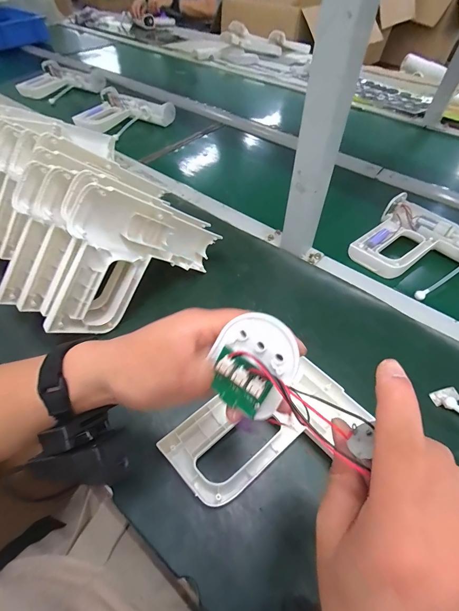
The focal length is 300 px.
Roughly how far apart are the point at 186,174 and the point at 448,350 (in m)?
0.782

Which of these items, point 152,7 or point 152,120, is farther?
point 152,7

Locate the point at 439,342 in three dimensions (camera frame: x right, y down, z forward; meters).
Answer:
(0.281, 0.050, 0.400)

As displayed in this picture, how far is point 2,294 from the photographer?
37.7 cm

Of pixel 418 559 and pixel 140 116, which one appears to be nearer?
pixel 418 559

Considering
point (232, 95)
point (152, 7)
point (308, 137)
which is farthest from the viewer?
point (152, 7)

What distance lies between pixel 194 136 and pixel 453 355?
759mm

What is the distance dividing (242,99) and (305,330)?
5.042ft

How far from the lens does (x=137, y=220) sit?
14.90 inches

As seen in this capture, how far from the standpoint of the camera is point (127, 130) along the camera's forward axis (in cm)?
80.7

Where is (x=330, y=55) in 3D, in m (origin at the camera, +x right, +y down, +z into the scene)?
(0.101, -0.251, 0.299)

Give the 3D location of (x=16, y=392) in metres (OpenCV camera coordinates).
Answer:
(-0.166, 0.068, 0.233)

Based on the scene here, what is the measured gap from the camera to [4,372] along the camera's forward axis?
251 millimetres

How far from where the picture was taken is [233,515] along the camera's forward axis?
0.290 metres

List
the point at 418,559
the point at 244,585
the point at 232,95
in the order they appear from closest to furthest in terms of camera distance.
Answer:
the point at 418,559, the point at 244,585, the point at 232,95

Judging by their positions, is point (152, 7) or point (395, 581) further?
point (152, 7)

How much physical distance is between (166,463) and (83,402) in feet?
0.434

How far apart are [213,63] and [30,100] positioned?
30.12 inches

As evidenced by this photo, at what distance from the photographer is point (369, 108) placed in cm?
91.8

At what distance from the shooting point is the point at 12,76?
1.227m

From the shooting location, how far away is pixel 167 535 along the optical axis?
278mm

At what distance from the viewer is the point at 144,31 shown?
1.726 metres

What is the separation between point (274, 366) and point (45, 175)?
350 millimetres
